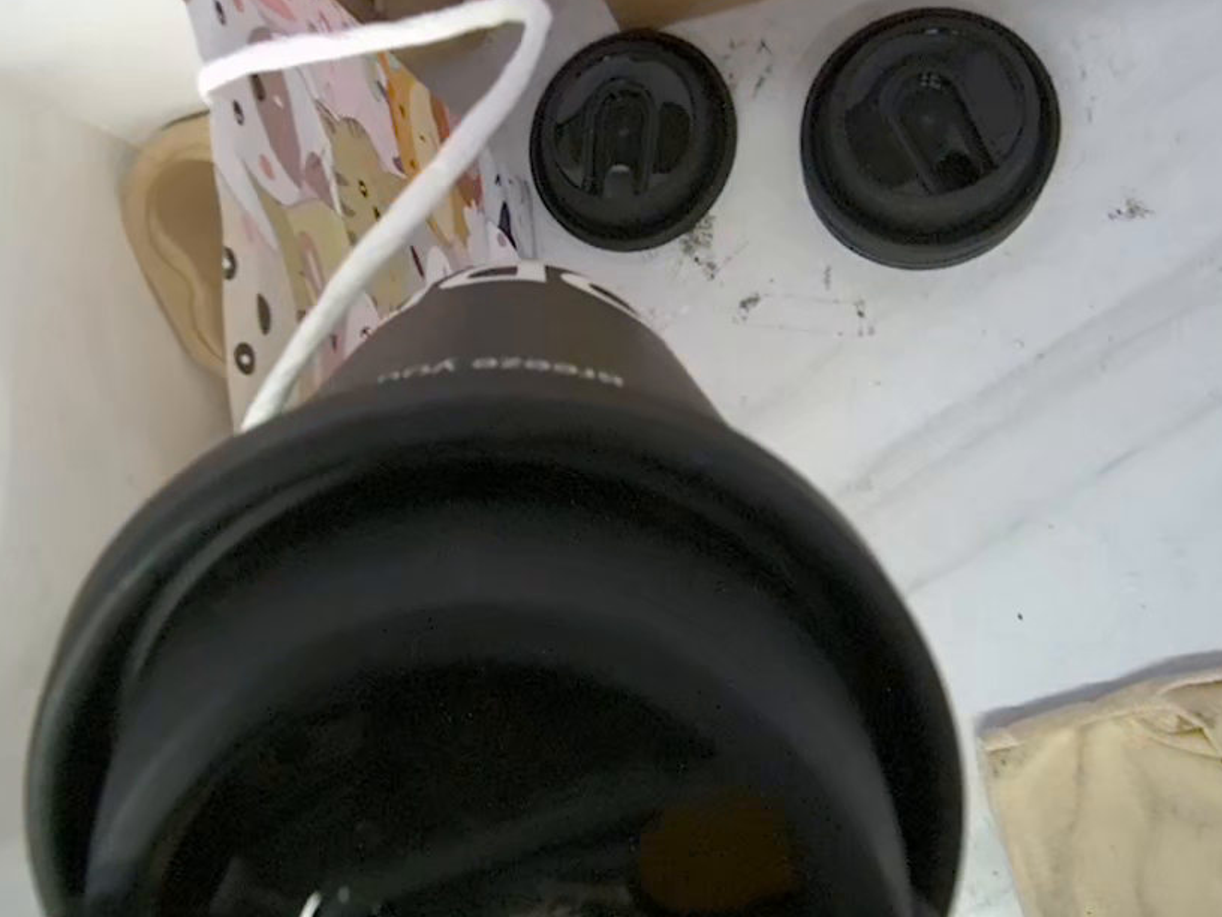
Question: Not the length, the width: how wide is the black round lid located at (932, 105)? Measure in mm.
Answer: Approximately 86 mm.

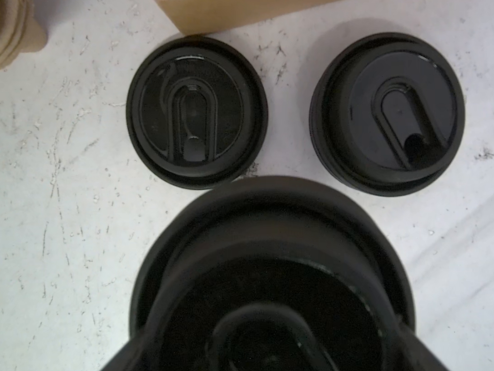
Question: Not the length, the width: how wide is the black lid located at (388, 107)? Measure in mm.
Answer: Approximately 81 mm.

